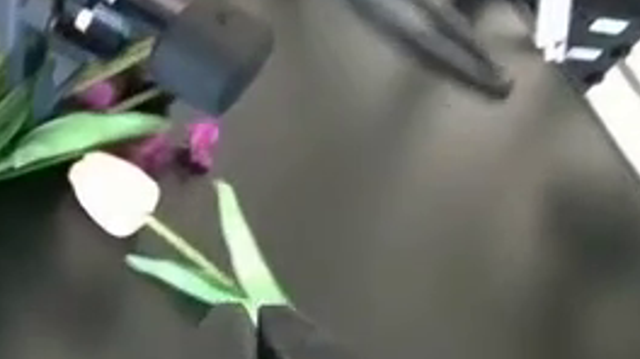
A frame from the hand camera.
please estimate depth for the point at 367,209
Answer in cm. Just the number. 50.2
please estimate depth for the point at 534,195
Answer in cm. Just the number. 59.0
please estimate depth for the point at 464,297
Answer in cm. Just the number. 49.1
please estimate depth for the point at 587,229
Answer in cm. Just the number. 59.4
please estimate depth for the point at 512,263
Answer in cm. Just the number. 53.2
